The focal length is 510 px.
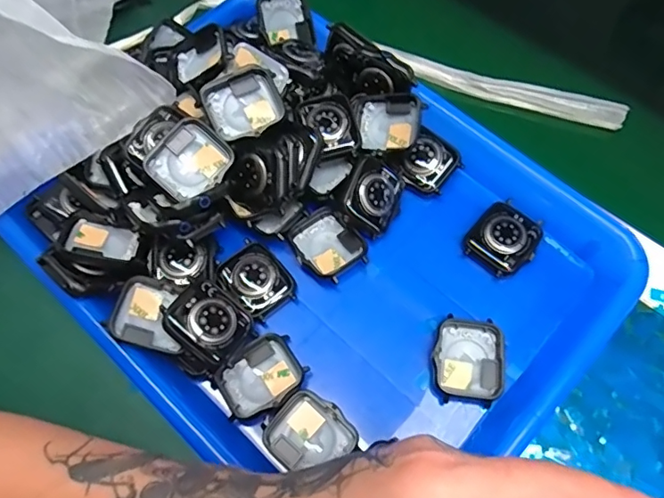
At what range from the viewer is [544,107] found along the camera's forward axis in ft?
1.194

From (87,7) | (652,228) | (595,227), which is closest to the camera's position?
(595,227)

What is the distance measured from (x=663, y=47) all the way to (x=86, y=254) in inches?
39.93

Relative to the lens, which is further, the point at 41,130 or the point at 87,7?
the point at 87,7

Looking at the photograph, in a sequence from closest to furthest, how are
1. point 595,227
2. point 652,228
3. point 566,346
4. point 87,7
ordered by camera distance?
1. point 566,346
2. point 595,227
3. point 87,7
4. point 652,228

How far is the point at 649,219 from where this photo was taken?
1.032 m

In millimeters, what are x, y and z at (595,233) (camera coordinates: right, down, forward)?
(156, -9, 301)

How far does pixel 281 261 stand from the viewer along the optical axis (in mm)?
313

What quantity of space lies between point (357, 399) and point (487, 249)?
11.8 centimetres

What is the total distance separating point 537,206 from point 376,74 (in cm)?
13.1

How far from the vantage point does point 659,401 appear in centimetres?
28.1

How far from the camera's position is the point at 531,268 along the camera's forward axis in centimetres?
30.9

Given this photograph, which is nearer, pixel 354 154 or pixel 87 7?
pixel 354 154

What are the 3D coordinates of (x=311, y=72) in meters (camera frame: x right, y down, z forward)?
(-0.013, -0.111, 0.325)

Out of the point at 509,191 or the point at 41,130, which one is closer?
the point at 41,130

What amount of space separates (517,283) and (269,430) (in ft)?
0.553

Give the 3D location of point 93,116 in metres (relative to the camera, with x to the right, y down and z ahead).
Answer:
(-0.135, -0.075, 0.291)

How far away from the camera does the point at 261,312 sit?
29.5cm

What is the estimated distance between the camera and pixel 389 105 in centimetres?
32.4

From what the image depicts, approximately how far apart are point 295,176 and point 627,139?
3.178 feet

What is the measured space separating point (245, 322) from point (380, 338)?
7.8cm

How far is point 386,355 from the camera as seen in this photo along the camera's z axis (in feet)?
0.953

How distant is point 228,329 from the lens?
276 mm
